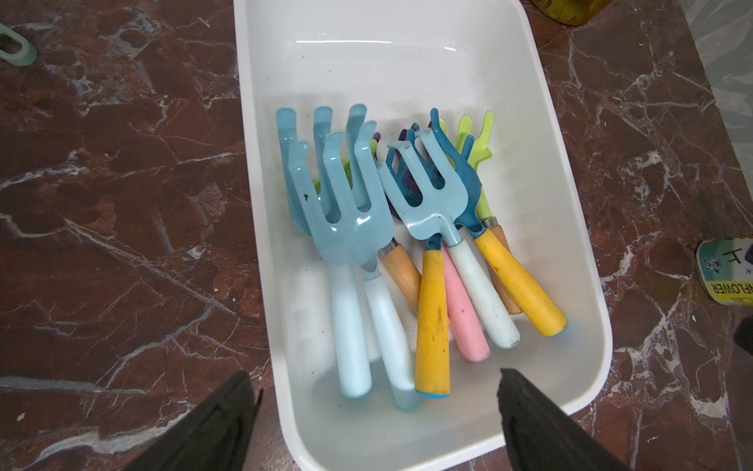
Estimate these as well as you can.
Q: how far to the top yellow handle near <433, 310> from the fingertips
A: 4.6 inches
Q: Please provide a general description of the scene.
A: A white rectangular tub holds a pile of small forked hand tools, with heads mostly in shades of blue and handles in pale blue, white, yellow, pink and brown. It stands on a dark, veined surface, with a can partly visible at the right edge. Two dark, blurred gripper fingers extend into view from the bottom.
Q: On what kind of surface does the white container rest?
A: A dark reddish-brown marbled surface
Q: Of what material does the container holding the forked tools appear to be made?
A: White plastic
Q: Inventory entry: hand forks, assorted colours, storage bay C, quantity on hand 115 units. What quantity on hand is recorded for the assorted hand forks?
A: 115 units
